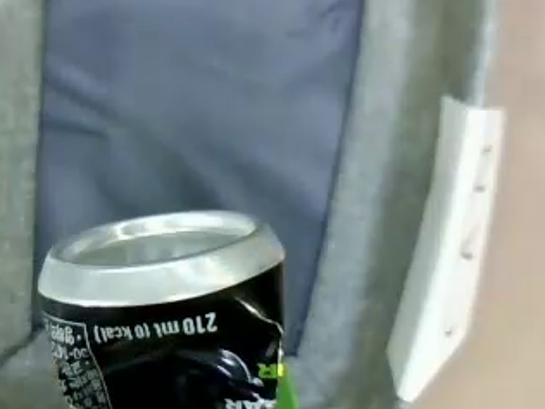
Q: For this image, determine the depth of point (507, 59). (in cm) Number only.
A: 31.2
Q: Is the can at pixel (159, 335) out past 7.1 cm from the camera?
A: yep
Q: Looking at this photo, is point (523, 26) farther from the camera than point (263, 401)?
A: yep
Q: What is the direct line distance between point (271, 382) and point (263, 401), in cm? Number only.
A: 0.4
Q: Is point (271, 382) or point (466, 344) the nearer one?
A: point (271, 382)
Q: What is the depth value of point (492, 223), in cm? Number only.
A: 32.9
